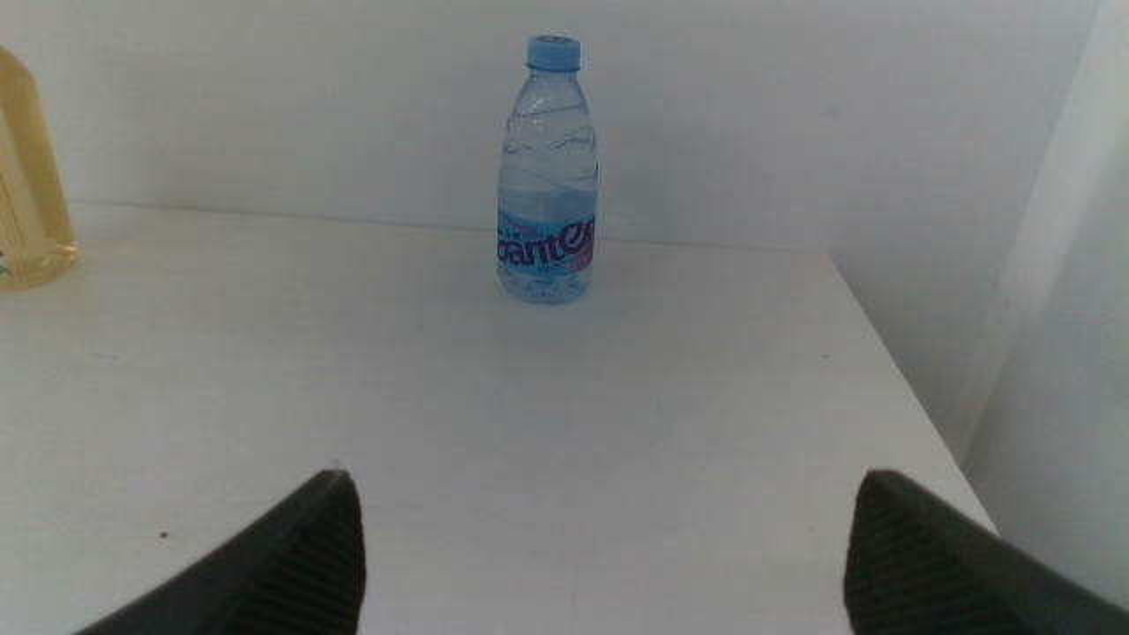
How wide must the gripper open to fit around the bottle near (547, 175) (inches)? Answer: 2.5
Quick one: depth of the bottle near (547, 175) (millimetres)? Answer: 496
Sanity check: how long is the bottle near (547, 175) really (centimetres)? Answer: 16.8
